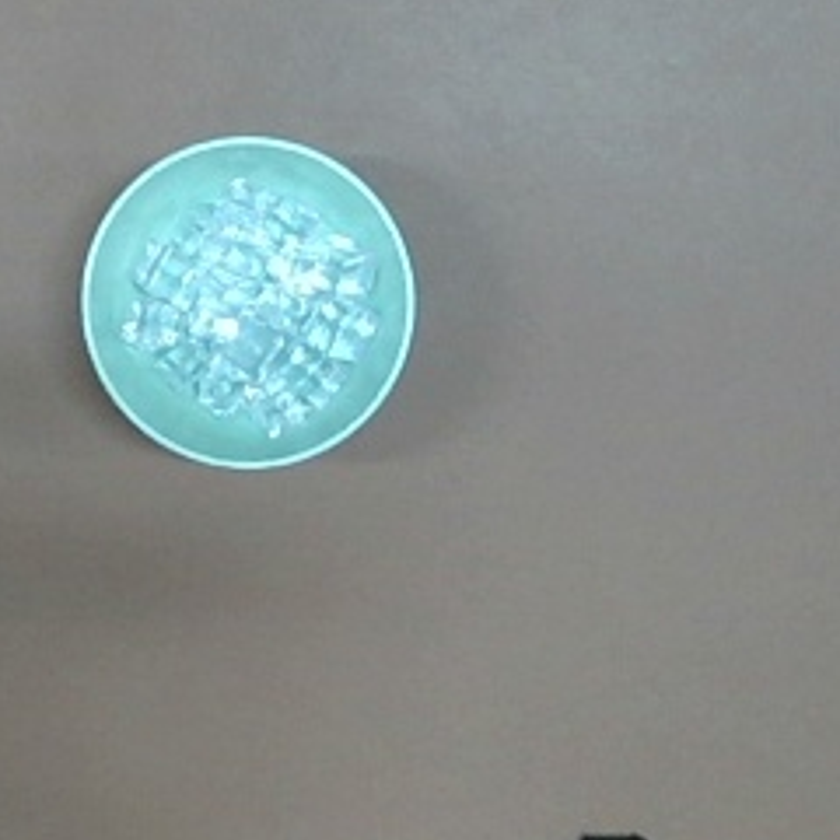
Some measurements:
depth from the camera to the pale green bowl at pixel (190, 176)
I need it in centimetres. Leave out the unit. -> 55.9
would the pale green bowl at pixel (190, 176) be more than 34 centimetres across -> no
